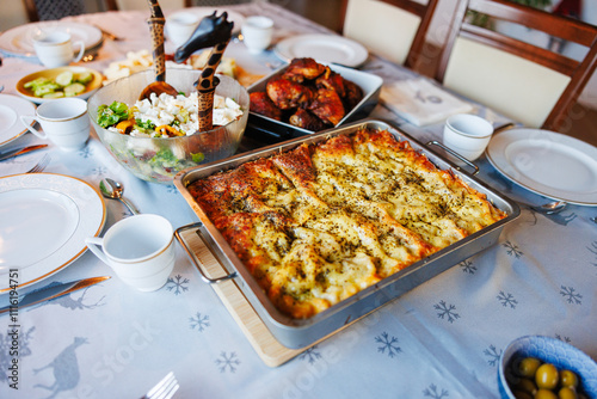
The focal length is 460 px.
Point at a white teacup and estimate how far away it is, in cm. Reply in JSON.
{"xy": [137, 251], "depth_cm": 61.2}
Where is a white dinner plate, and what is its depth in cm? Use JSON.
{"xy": [322, 49], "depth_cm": 122.0}
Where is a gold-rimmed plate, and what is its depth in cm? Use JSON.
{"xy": [53, 75], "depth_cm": 94.2}
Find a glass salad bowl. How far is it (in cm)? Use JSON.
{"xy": [168, 148], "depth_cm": 69.4}
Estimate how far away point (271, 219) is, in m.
0.645
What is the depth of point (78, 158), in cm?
80.5
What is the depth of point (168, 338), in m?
0.565
